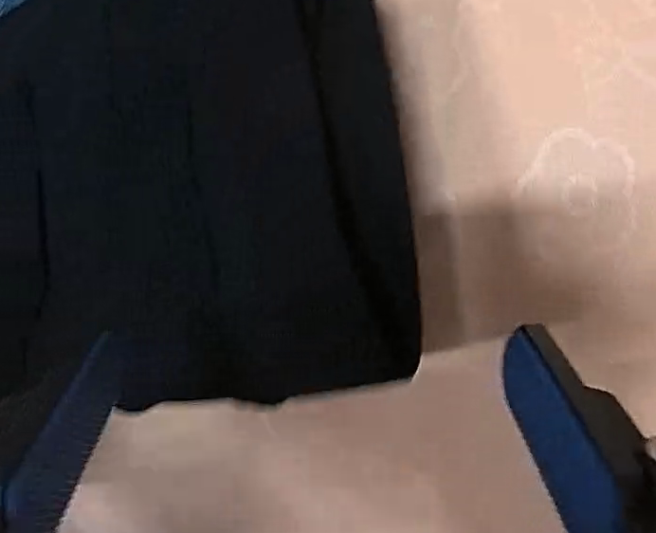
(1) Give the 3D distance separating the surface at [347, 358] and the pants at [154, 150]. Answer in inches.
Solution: 3.4 inches
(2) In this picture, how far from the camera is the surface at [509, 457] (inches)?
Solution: 8.1 inches
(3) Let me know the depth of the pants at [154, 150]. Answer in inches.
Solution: 6.9 inches
